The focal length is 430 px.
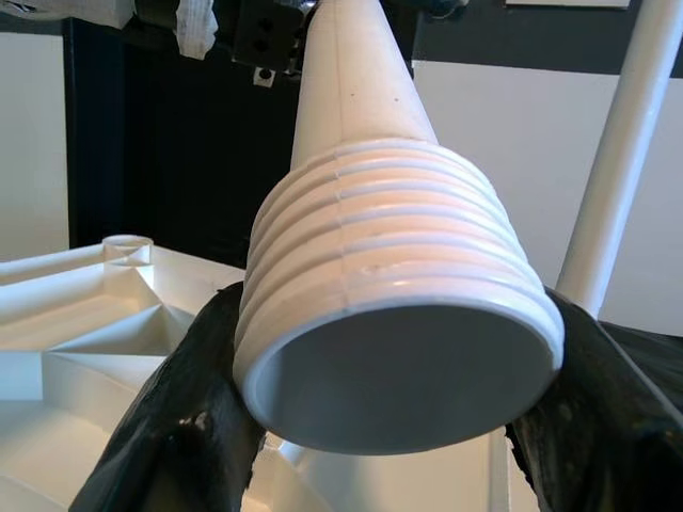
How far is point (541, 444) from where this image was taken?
0.217ft

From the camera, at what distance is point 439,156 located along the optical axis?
0.216 feet

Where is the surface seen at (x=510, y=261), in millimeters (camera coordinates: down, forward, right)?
(2, 59, 23)

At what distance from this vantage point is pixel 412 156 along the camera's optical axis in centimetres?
6.3

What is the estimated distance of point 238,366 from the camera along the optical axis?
0.198 ft

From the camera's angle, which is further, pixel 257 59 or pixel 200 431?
pixel 257 59

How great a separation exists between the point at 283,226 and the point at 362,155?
0.016 metres

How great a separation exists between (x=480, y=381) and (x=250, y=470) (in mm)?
40

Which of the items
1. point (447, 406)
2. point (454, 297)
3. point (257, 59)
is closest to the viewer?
point (454, 297)

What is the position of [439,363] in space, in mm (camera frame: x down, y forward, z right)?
(18, 69, 16)

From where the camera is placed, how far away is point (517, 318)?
55 millimetres

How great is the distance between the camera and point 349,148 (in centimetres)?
6.5

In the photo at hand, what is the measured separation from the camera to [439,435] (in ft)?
0.240

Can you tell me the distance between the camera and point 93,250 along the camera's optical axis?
49.1cm

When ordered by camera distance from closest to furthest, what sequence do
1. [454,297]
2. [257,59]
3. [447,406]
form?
[454,297]
[447,406]
[257,59]

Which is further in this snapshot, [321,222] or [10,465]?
[10,465]

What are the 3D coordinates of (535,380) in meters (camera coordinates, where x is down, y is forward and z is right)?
(0.020, 0.064, 0.029)

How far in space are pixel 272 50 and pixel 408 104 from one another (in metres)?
0.138

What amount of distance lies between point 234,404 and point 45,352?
11.03 inches

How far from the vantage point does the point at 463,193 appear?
62 millimetres

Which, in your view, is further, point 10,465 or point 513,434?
point 10,465

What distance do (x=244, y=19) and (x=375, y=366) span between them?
7.10 inches
